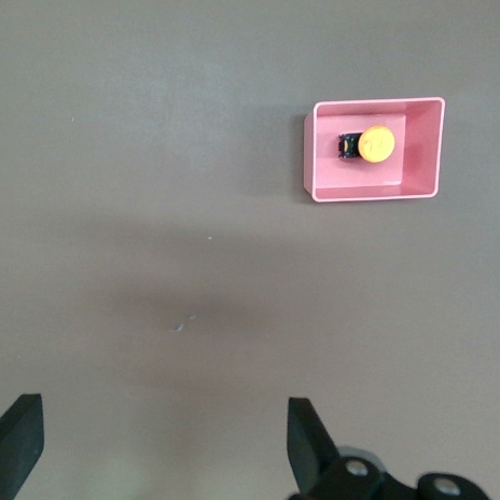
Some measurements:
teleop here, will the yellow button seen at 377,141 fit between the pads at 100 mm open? yes
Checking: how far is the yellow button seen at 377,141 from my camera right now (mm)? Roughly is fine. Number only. 450
